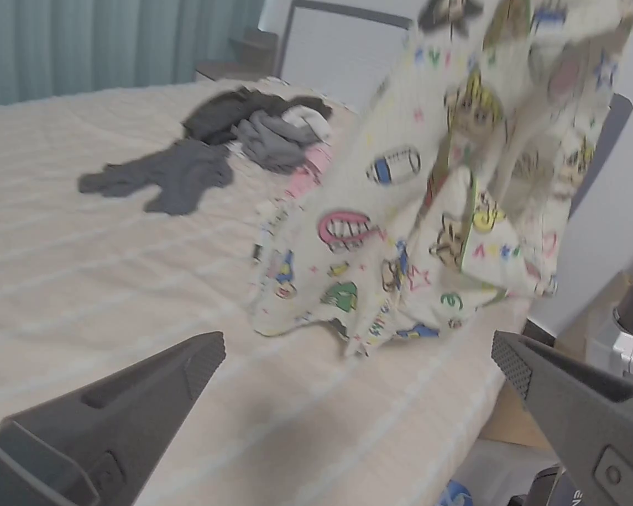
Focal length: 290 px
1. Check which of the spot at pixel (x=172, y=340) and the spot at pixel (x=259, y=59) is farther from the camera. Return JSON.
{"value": "spot at pixel (x=259, y=59)"}
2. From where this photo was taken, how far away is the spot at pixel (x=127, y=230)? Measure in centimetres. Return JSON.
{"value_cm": 44.1}
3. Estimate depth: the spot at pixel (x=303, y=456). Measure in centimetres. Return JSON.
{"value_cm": 27.1}
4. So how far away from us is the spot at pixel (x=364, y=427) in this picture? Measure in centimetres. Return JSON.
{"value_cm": 30.1}
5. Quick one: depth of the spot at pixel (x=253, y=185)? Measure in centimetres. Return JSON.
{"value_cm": 60.3}
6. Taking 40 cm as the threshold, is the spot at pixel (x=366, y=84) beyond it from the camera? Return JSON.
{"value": true}
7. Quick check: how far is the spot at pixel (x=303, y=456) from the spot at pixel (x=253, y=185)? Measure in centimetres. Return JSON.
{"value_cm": 49.7}
